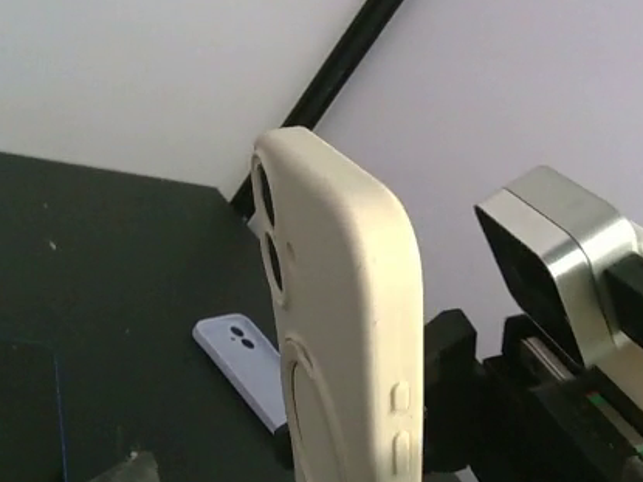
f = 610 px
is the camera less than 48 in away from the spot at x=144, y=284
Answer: Yes.
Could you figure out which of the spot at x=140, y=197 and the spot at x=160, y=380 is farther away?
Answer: The spot at x=140, y=197 is more distant.
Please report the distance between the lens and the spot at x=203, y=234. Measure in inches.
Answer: Approximately 30.3 in.
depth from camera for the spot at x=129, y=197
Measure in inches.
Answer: Roughly 29.0 in.
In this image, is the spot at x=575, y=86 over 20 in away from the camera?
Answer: Yes.
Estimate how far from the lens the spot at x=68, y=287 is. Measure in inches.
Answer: Maybe 21.8 in.
